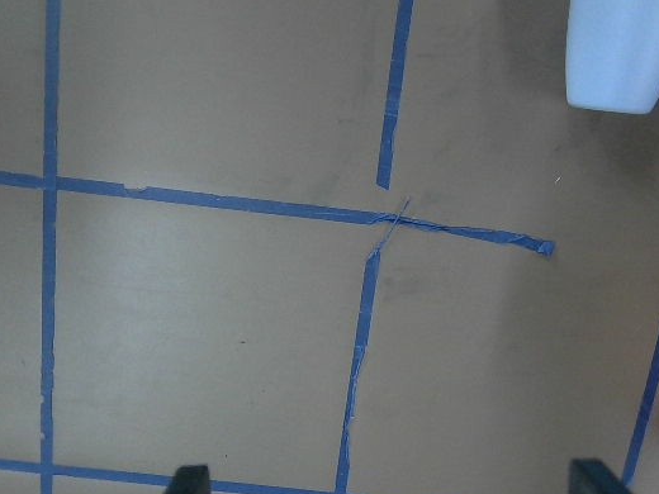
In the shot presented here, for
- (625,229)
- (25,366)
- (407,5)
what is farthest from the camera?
(25,366)

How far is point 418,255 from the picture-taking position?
446 mm

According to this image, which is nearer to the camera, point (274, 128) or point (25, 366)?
point (274, 128)

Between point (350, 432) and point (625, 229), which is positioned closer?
point (625, 229)

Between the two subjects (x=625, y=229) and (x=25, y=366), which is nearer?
(x=625, y=229)

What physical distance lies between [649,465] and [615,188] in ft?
0.79

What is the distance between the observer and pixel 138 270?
45.4 cm

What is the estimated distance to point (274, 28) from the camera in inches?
16.27

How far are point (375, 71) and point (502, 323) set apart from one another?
0.707ft

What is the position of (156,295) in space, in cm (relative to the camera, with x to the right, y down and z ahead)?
(-13.4, 3.8, 45.8)

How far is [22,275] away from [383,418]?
30.5 centimetres

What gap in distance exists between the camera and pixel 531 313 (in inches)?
17.89

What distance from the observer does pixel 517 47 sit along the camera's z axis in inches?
16.26

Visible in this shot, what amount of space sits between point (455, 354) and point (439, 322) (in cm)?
3.0

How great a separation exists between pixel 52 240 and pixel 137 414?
155 mm

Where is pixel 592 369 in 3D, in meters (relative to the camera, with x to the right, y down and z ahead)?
(0.212, 0.099, 0.464)

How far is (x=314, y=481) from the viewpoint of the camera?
1.610 ft

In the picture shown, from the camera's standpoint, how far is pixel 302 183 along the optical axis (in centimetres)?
43.6

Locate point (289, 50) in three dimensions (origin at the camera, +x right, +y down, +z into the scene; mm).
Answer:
(-28, -139, 416)

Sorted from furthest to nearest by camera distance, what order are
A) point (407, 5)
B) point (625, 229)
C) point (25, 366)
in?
point (25, 366), point (625, 229), point (407, 5)

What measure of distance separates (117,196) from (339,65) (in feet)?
0.62

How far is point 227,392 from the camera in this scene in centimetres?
47.4

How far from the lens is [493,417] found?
475 mm
